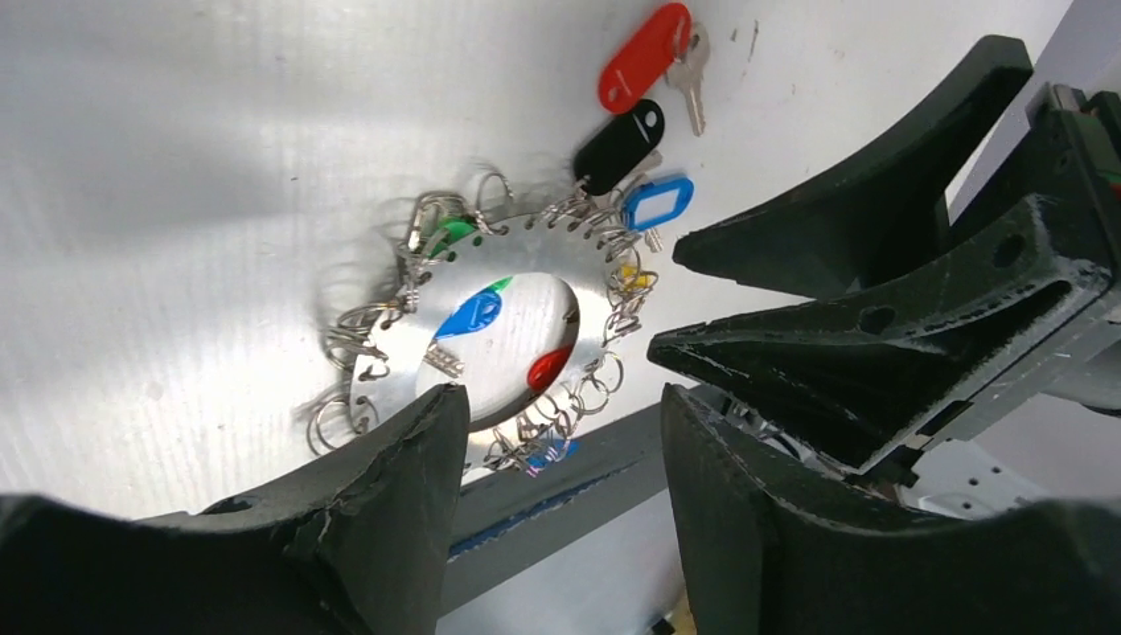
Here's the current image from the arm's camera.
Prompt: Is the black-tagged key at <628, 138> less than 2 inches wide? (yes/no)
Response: Yes

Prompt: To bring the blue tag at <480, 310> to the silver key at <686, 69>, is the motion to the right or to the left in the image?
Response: Right

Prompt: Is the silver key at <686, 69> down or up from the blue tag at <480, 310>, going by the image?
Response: Up

